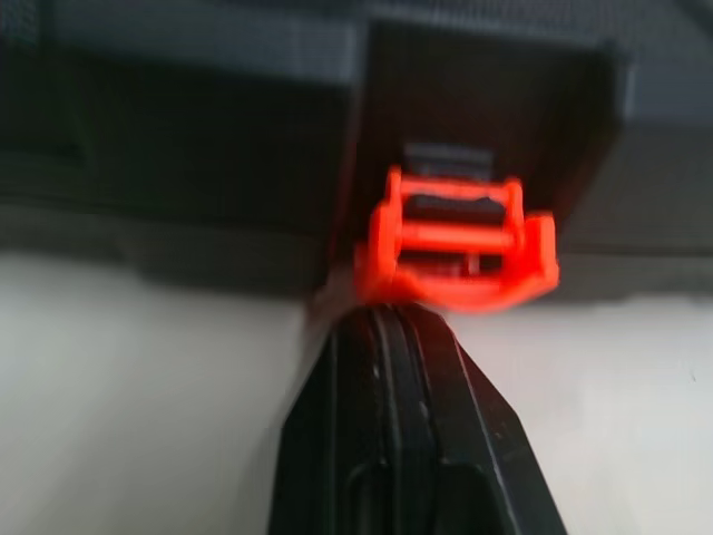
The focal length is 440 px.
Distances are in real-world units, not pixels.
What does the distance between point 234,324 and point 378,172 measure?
0.045 m

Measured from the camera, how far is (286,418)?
64mm

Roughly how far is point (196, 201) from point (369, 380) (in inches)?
1.45

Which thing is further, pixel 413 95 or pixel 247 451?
pixel 247 451

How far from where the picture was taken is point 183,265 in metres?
0.083

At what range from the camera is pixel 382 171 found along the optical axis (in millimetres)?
71

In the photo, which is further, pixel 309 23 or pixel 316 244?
pixel 316 244

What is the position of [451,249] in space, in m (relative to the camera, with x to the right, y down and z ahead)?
(0.015, -0.003, 0.070)

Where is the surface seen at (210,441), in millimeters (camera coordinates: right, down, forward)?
(-28, 33, 82)

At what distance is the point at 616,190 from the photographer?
6.8 centimetres

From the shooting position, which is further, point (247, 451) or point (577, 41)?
point (247, 451)

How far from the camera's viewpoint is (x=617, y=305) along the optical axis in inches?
4.19

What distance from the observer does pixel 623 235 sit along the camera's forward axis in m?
0.077

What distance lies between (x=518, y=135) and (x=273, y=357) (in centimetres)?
6.2

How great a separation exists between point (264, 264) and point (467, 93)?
0.148ft

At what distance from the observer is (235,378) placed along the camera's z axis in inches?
3.47

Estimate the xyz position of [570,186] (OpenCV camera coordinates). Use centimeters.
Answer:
(3.3, -1.3, 6.8)

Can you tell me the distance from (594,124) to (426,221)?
0.027 meters

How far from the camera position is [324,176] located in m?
0.062

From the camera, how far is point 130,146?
0.059 meters
